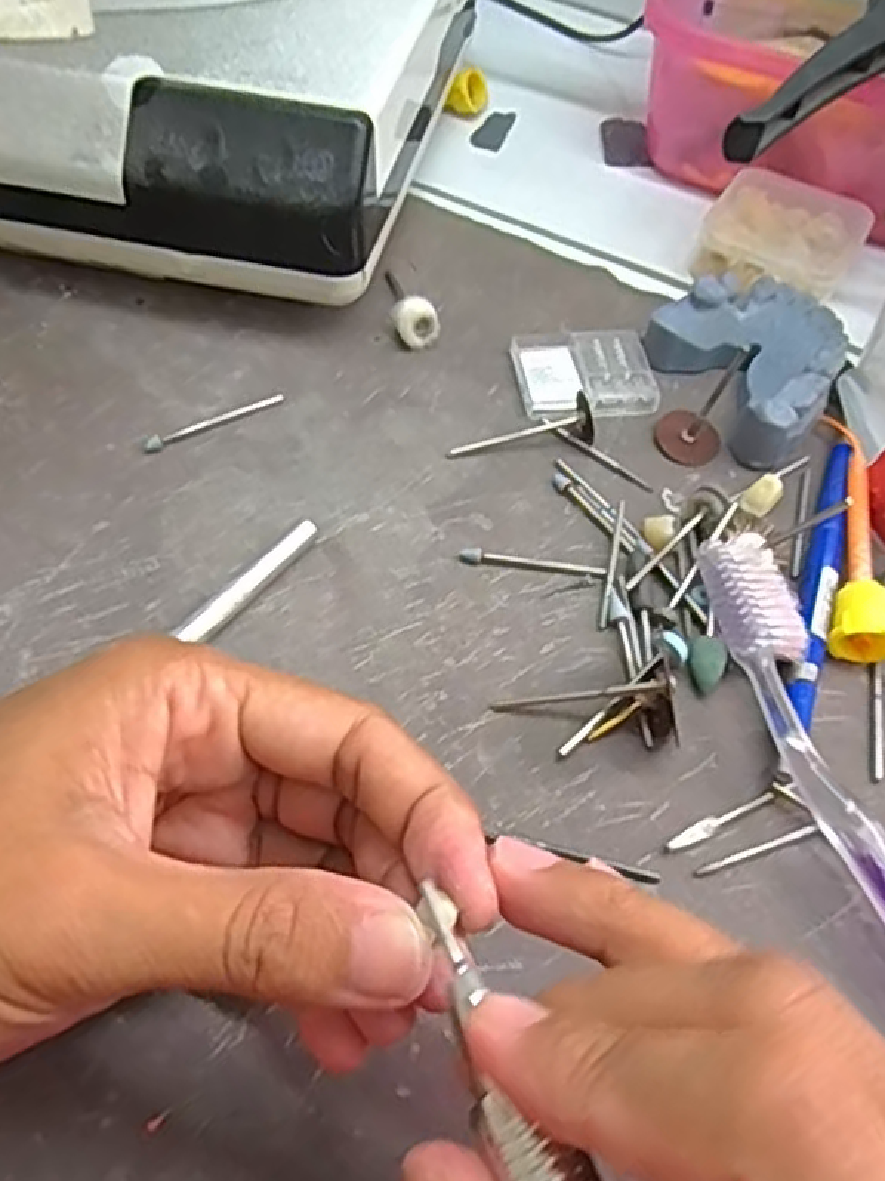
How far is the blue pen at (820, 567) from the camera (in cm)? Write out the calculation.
Edge pixels: (847, 444), (794, 709)
True size across the view ≈ 7.8 cm
Size in the image = √((847 - 794)² + (709 - 444)²) = 270 px
Focal length ≈ 900 px
Depth = focal length × true size / size in the image = 900 × 7.8 / 270 = 26.0 cm
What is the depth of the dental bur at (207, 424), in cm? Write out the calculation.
Edge pixels: (142, 449), (284, 395)
True size across the view ≈ 4.8 cm
Size in the image = √((284 - 142)² + (449 - 395)²) = 152 px
Depth = focal length × true size / size in the image = 900 × 4.8 / 152 = 28.4 cm
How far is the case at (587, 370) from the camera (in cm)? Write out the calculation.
Edge pixels: (515, 379), (652, 371)
True size across the view ≈ 4.7 cm
Size in the image = √((652 - 515)² + (379 - 371)²) = 137 px
Depth = focal length × true size / size in the image = 900 × 4.7 / 137 = 30.9 cm
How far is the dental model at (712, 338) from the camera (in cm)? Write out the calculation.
Edge pixels: (661, 307), (795, 456)
True size across the view ≈ 6.6 cm
Size in the image = √((795 - 661)² + (456 - 307)²) = 200 px
Depth = focal length × true size / size in the image = 900 × 6.6 / 200 = 29.7 cm
